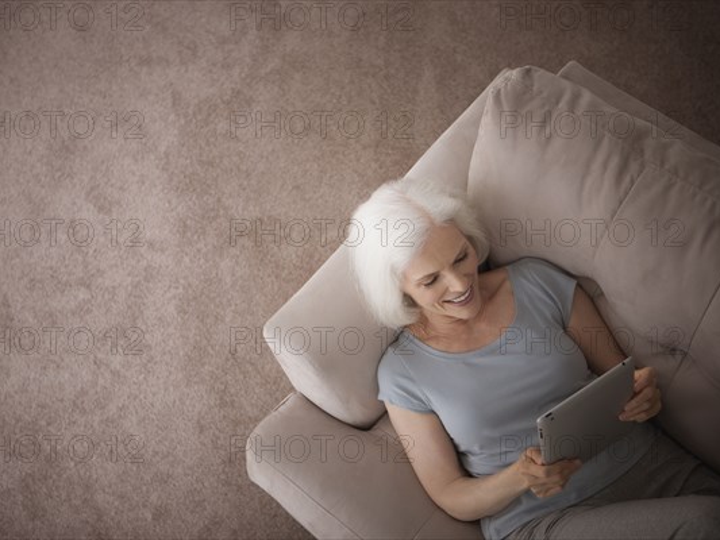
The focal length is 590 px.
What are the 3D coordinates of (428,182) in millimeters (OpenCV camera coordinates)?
(154, -195, 1327)

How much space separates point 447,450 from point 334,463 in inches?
9.8

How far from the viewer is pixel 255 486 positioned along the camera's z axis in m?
1.84

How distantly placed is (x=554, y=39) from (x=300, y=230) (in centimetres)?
122

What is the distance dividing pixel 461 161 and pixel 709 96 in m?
1.26

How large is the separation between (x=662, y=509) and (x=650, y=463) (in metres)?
0.20

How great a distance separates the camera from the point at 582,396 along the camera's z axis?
1.05 m

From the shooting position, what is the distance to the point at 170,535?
1808 millimetres

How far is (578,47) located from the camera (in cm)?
224

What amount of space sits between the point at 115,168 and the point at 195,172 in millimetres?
321

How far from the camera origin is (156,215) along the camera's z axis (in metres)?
2.21

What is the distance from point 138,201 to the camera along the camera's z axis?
2.24m

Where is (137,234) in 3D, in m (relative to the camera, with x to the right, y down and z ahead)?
(-0.82, -0.13, 2.19)

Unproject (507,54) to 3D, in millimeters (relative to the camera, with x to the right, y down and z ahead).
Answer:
(565, -827, 2270)

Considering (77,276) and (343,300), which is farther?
(77,276)

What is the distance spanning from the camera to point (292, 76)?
2.36 m

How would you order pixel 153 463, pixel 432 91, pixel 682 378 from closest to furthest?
pixel 682 378 → pixel 153 463 → pixel 432 91

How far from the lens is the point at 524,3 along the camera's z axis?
7.63ft

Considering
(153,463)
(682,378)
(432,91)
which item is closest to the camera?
(682,378)

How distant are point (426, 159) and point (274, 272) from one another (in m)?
0.84

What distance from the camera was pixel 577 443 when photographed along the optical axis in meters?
1.13

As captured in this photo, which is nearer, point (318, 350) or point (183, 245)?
point (318, 350)
